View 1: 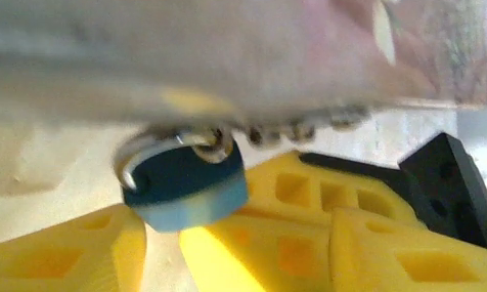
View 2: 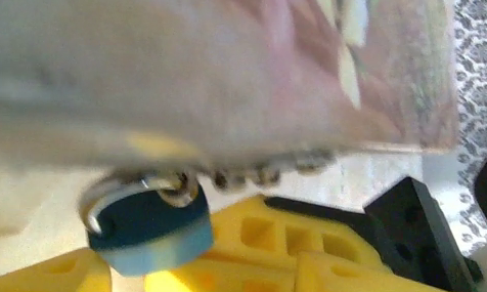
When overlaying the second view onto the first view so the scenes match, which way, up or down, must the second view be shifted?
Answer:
Up
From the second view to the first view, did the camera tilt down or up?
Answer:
Down
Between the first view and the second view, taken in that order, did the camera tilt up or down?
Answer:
Up
